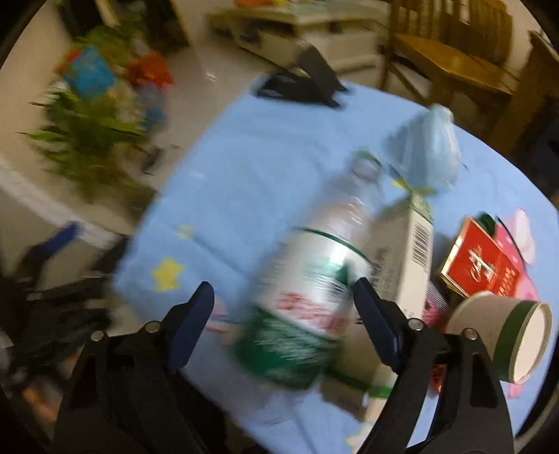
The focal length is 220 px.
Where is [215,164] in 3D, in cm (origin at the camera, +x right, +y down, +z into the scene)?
(-8.6, -7.8, 26.0)

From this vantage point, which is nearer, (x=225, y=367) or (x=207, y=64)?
(x=225, y=367)

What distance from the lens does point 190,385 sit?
154 mm

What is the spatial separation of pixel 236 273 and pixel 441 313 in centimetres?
21.0

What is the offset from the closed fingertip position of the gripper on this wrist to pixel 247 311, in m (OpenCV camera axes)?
(-0.032, 0.042, 0.053)

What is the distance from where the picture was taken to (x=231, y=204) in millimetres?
231

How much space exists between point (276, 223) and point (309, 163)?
0.275ft

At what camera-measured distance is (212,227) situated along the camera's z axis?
222mm

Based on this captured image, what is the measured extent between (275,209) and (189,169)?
0.451 feet

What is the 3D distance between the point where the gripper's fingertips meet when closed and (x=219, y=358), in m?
0.112

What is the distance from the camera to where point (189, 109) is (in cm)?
110.5

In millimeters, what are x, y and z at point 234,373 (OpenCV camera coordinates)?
(-43, 135, 158)

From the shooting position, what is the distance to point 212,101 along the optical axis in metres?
1.104

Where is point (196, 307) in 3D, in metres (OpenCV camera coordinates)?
(-0.041, 0.040, 0.092)

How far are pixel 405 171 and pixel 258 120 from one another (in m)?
0.214

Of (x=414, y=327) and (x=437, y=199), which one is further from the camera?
(x=437, y=199)

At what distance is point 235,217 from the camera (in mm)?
224

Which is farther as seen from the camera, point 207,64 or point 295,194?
point 207,64

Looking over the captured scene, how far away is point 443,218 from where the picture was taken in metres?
0.195

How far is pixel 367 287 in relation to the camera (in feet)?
0.351

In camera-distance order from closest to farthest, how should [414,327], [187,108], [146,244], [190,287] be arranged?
[414,327], [190,287], [146,244], [187,108]

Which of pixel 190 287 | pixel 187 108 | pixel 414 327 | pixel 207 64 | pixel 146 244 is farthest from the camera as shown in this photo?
pixel 207 64

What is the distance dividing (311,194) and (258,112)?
0.170m

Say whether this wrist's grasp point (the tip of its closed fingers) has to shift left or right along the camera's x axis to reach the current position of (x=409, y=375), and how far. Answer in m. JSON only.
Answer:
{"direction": "right", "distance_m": 0.040}

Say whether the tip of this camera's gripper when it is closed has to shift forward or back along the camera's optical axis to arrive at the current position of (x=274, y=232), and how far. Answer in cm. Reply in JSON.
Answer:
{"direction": "forward", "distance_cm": 8.2}

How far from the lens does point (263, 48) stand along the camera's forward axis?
1.063 m

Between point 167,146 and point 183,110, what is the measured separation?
0.328 m
